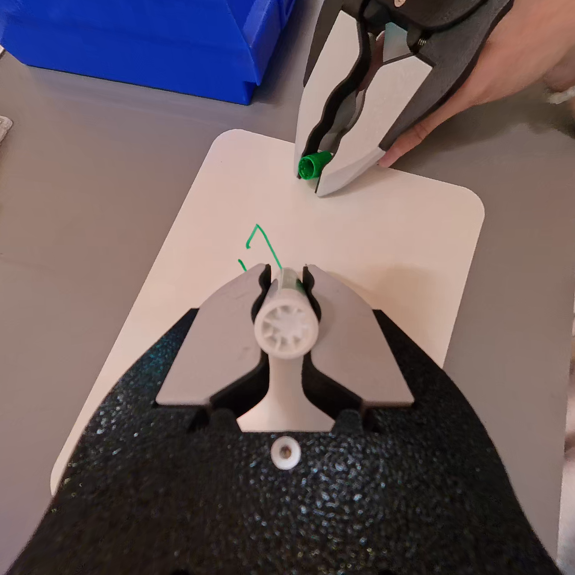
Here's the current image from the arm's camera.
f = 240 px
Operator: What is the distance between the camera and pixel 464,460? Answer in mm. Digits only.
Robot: 51
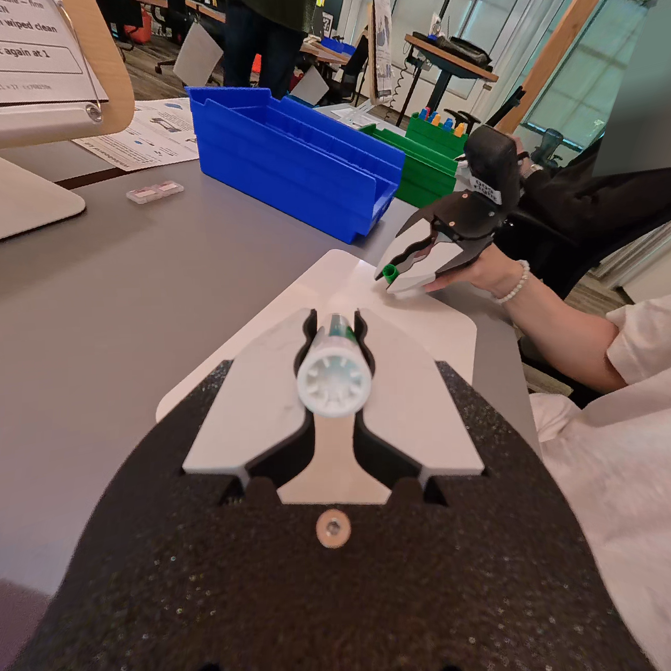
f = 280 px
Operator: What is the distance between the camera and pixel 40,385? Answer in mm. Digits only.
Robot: 186
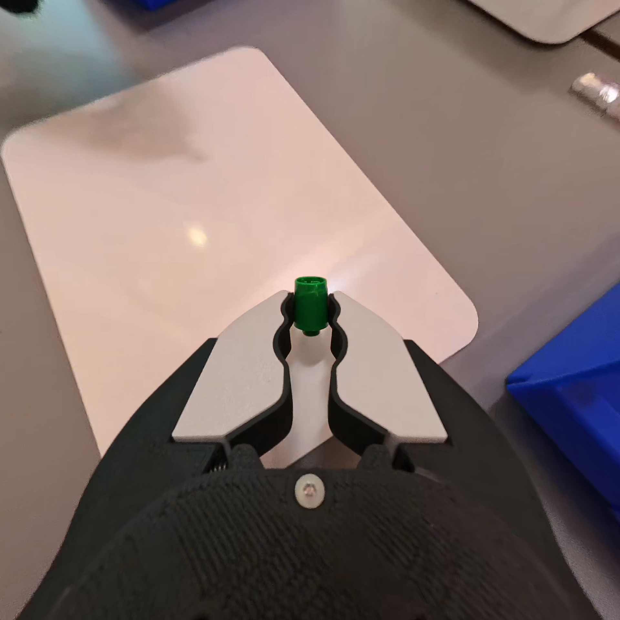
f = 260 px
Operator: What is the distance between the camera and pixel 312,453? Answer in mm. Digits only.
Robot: 142
